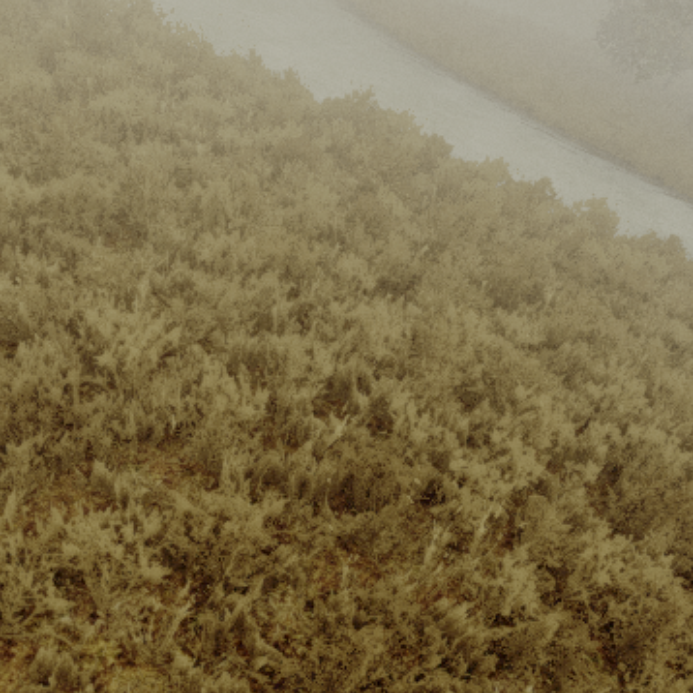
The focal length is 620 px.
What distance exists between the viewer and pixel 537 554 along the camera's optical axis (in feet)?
13.8

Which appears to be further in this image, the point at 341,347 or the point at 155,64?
the point at 155,64

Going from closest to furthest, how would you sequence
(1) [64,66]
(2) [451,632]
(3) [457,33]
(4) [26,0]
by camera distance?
(2) [451,632] → (1) [64,66] → (4) [26,0] → (3) [457,33]

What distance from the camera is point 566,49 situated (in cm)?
3475

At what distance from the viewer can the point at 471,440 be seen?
5273 millimetres

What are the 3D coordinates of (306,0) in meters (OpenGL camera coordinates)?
(-1.38, 11.37, -22.95)

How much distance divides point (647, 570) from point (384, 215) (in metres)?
5.39

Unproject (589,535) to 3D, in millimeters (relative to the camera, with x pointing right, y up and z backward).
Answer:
(1656, -1302, -4111)

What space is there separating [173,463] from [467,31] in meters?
27.4

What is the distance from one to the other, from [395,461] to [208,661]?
1625mm

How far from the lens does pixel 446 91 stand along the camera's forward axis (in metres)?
18.7

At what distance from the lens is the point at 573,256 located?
9599mm

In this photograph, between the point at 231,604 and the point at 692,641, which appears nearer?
the point at 231,604

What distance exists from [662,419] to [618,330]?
1.30 metres

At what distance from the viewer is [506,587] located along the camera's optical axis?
3.82 meters

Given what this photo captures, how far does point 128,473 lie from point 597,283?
7921 mm

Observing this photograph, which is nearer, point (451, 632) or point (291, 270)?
point (451, 632)

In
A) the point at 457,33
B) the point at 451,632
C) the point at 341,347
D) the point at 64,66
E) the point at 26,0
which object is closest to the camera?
the point at 451,632

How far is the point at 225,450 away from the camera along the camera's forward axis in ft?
13.0

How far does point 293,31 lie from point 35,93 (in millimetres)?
12738

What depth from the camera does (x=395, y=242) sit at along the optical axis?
689 cm

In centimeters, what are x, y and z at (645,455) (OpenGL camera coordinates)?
(284, -107, -585)

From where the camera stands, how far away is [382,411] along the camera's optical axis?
17.1 feet
